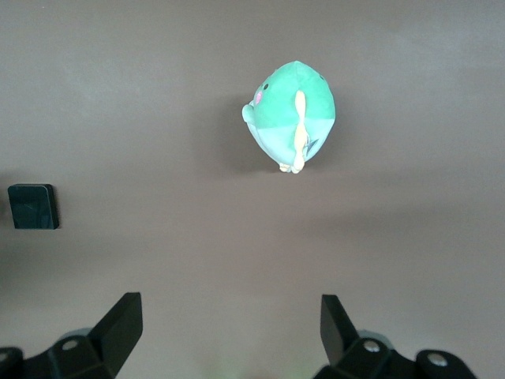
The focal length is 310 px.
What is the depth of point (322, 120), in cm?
36.1
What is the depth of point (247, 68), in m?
0.511
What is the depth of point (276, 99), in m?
0.358
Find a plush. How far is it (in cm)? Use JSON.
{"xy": [289, 114], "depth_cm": 35.4}
